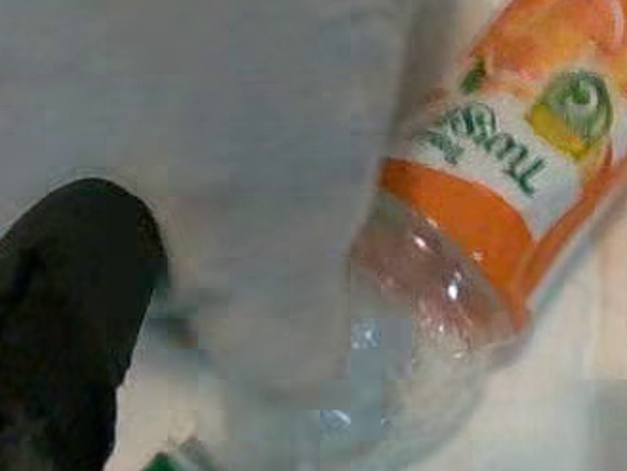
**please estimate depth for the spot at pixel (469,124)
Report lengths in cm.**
Maybe 18.8 cm.

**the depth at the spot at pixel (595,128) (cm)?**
19.1 cm.

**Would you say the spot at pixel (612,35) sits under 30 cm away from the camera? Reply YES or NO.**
YES

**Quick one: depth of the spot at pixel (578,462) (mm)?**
That's 181 mm.

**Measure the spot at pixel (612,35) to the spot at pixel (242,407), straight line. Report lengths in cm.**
Looks like 13.1 cm.

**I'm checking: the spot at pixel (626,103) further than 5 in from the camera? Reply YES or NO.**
YES

